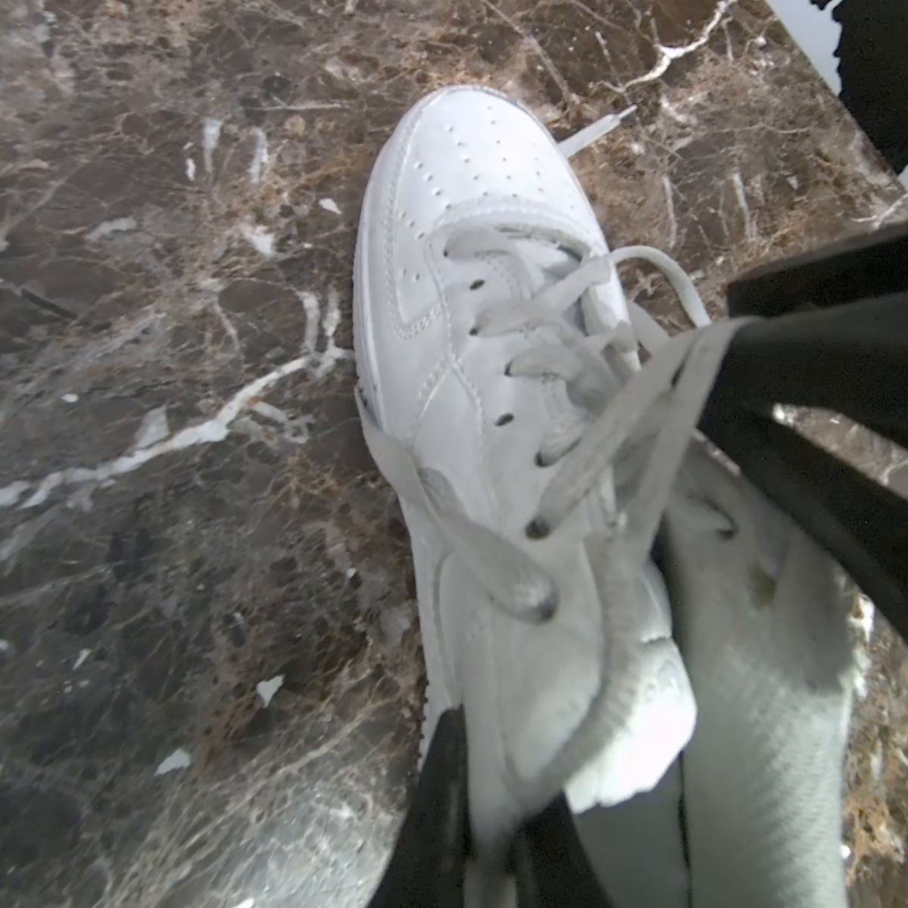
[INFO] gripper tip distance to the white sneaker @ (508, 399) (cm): 6.0
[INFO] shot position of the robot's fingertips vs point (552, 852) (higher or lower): higher
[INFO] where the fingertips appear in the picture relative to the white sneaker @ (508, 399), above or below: below
